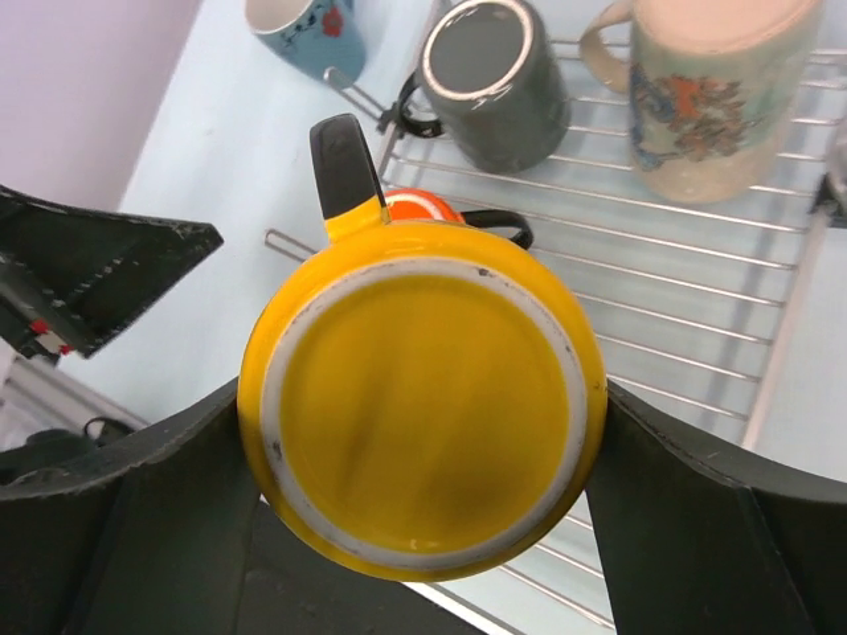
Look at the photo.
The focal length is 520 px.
Which of the yellow mug at pixel column 421, row 397 or the dark grey mug at pixel column 490, row 80 could the wrist camera touch with a longer straight move?
Answer: The dark grey mug
Assuming they are the same real size, which would fill more of this camera's frame, the dark grey mug at pixel column 490, row 80 or the yellow mug at pixel column 421, row 397?
Answer: The yellow mug
